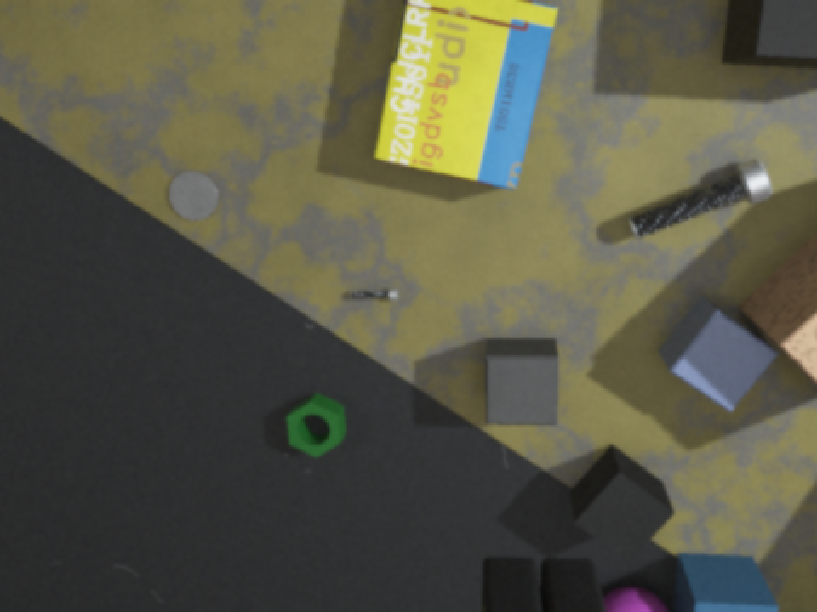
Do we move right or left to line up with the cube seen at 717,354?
right
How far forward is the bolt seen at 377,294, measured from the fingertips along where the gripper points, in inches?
approx. 10.8 inches
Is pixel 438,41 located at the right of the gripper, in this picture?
no
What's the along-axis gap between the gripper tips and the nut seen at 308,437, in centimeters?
approx. 27.5 centimeters
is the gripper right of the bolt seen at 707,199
no
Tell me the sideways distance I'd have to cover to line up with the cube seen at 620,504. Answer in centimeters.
5.7 centimeters to the right
